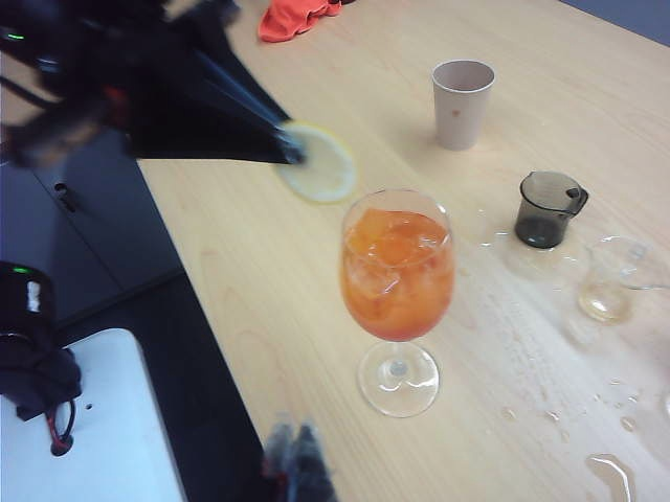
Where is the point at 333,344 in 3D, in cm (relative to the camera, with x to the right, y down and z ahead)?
(-0.7, 9.2, 46.0)

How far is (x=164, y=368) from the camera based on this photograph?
139.6cm

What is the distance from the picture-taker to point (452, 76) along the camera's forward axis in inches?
23.94

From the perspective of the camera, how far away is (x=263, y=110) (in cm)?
23.6

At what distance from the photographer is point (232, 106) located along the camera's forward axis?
0.226 metres

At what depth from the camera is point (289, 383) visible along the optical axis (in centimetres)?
43.8

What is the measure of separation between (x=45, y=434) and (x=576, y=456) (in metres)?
0.469

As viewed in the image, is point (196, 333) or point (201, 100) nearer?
point (201, 100)

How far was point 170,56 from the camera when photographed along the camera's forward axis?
21.5 centimetres

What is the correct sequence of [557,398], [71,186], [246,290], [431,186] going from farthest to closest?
[71,186]
[431,186]
[246,290]
[557,398]

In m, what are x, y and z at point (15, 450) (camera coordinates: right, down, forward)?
(-0.303, 0.187, 0.441)

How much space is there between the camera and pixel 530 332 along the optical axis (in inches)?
17.64

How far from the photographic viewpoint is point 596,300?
462 millimetres

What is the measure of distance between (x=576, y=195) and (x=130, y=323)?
4.581 ft

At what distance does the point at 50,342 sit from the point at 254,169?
334mm

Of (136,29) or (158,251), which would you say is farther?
(158,251)

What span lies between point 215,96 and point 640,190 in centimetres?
52.0

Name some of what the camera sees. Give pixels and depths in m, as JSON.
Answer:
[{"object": "goblet", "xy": [397, 274], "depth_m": 0.281}, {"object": "paper cup", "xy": [461, 103], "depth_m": 0.570}]
